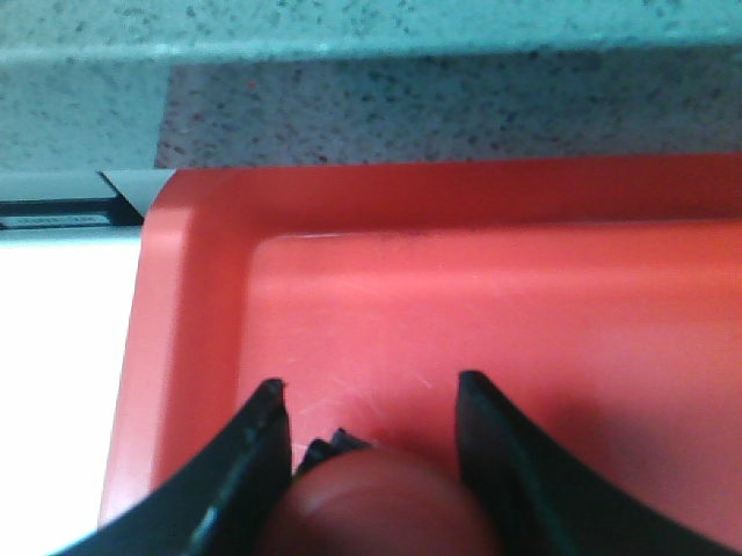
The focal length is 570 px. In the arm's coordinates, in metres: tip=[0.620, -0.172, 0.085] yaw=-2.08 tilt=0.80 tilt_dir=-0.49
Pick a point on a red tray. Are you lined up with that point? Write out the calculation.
Red tray: at (581, 280)
Going straight down, the gripper lands at: (387, 455)
Error right in the picture ≈ 0.063 m
Error up in the picture ≈ 0.051 m
Picture right, in the arm's axes = (cos(yaw), sin(yaw)) = (cos(-2.08), sin(-2.08)) = (-0.487, -0.873)
Picture up, in the arm's axes = (-sin(yaw), cos(yaw)) = (0.873, -0.487)
Move = error right · picture right + error up · picture up = 0.063 · (-0.487, -0.873) + 0.051 · (0.873, -0.487) = (0.014, -0.080) m
Target = tip + move = (0.620, -0.172) + (0.014, -0.080) = (0.634, -0.252) m
Distance to move = √(0.014² + (-0.080)²) = 0.081 m
Lined up (within 0.02 m)? 0.081 ≥ 0.02, so no
